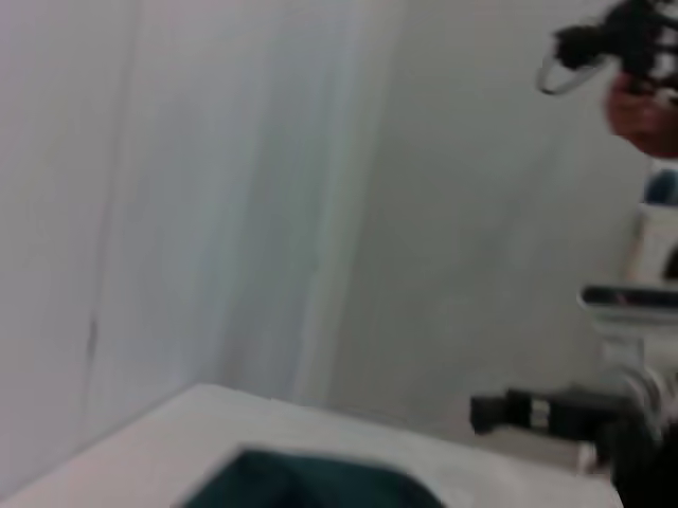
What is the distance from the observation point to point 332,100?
1036 mm

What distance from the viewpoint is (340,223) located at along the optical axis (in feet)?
4.12

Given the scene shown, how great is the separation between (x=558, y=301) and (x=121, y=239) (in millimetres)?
1056

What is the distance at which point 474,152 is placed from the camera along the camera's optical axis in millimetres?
1388

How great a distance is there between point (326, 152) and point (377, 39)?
25.4cm

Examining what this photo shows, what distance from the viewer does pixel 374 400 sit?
1501 mm

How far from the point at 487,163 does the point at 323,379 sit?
595mm

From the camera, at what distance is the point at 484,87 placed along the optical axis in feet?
4.48

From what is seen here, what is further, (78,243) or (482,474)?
(482,474)

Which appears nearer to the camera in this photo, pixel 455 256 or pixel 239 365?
pixel 239 365

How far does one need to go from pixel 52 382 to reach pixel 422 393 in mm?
1031

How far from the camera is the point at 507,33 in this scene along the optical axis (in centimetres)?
134.0

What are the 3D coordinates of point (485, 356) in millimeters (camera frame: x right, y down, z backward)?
(342, 222, -1443)

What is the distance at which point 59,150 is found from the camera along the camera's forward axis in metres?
0.50

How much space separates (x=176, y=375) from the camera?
0.79 m

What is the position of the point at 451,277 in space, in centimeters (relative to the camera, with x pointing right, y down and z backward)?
(26.5, 4.7, -143.2)

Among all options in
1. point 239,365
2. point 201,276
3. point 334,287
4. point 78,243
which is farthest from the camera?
point 334,287
